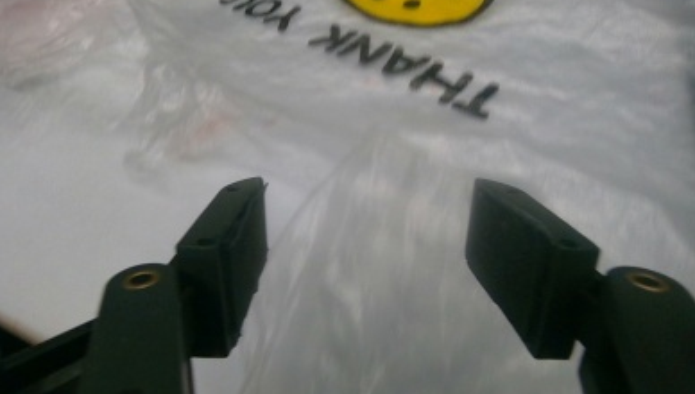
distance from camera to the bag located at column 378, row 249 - 15.2 centimeters
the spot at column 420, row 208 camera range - 16.2 centimeters
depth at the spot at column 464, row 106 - 19.9 centimeters
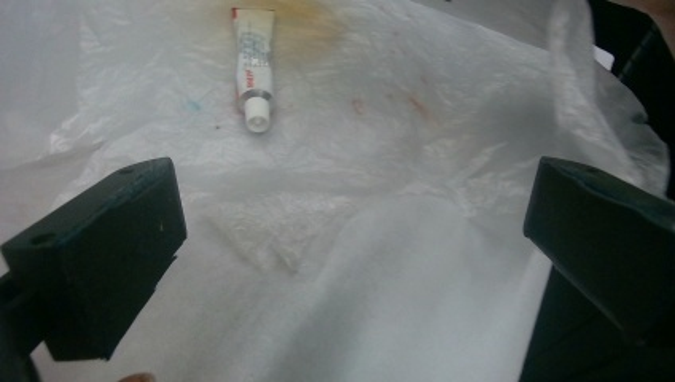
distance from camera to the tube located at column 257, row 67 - 21.8 centimeters
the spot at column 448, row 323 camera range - 16.7 centimeters
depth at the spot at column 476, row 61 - 29.3 centimeters
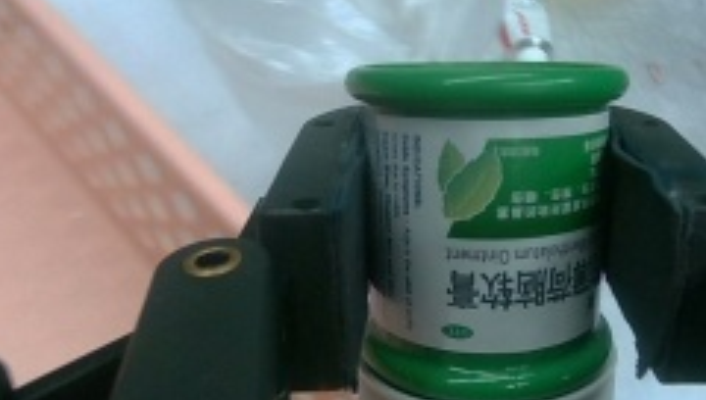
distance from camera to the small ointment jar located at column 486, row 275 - 7.5 centimeters
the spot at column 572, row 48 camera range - 30.3 centimeters
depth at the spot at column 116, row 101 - 16.0 centimeters
